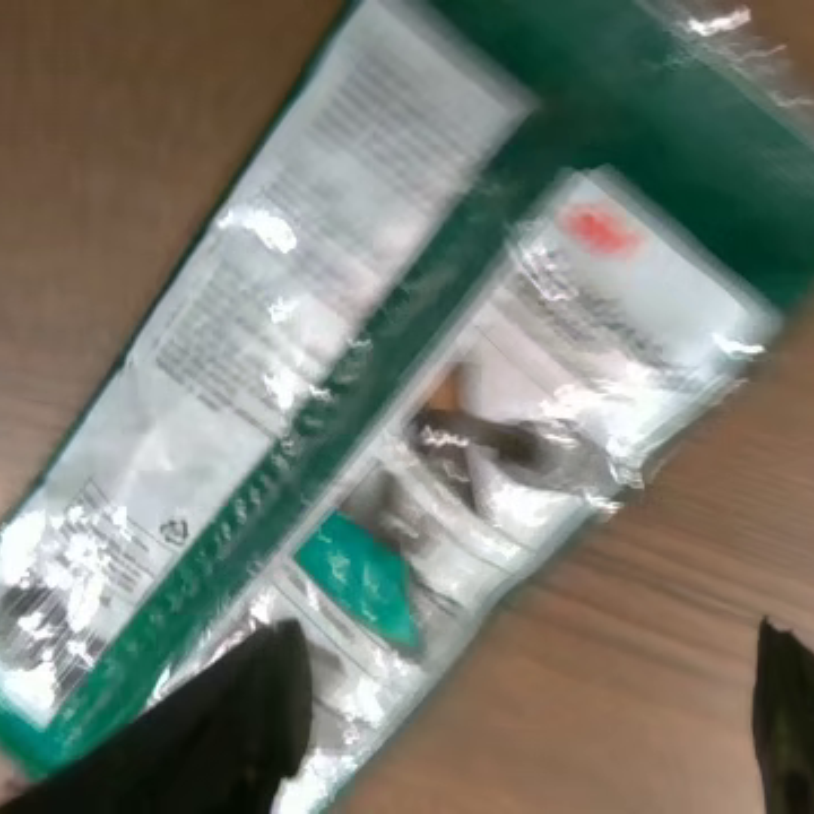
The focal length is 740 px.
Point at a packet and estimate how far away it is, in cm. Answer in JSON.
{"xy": [541, 213], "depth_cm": 18.9}
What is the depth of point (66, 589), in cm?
23.2
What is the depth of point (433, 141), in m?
0.20
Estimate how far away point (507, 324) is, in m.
0.19
